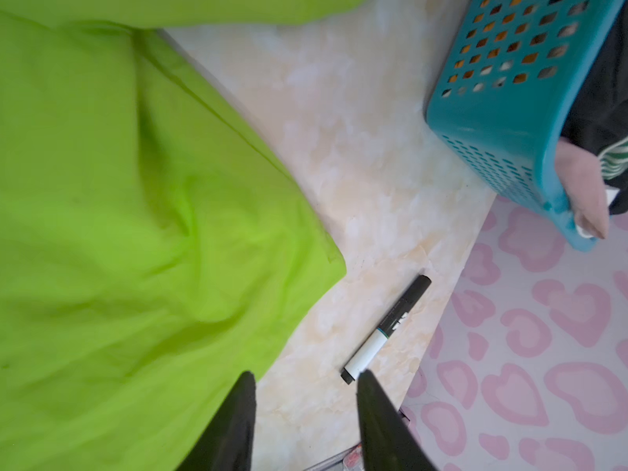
The black-and-white marker at [387, 326] is at a depth of 29.9 cm.
The depth of the point at [369, 396] is 8.0 cm.
The depth of the beige-pink garment at [579, 191] is 17.5 cm.
